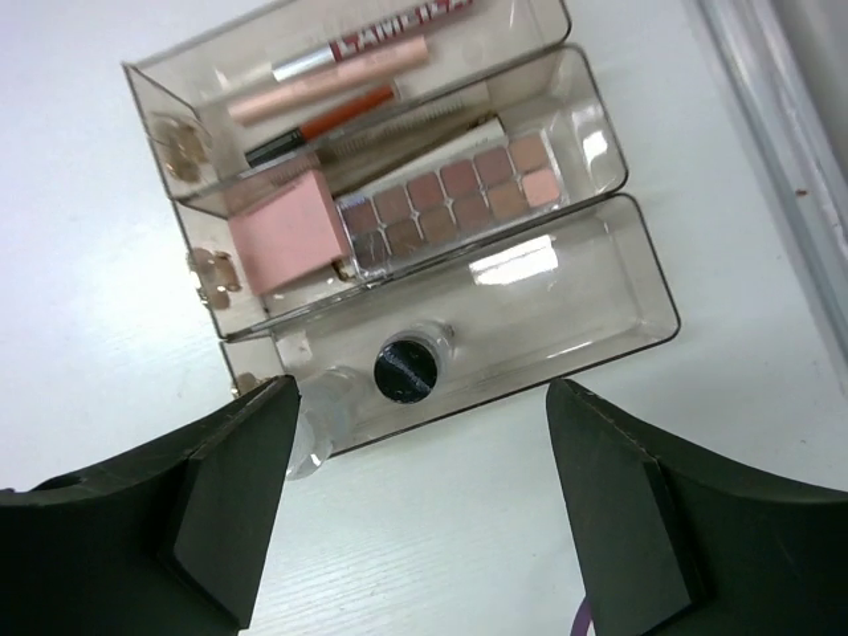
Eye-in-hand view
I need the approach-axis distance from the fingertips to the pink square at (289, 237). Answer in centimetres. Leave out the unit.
15.1
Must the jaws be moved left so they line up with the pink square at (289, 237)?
yes
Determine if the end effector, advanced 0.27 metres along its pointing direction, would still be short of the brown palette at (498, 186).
no
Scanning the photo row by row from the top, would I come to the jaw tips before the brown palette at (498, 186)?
no
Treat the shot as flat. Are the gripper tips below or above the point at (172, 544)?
above
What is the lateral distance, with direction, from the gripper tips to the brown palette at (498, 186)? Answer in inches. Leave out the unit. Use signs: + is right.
1.7
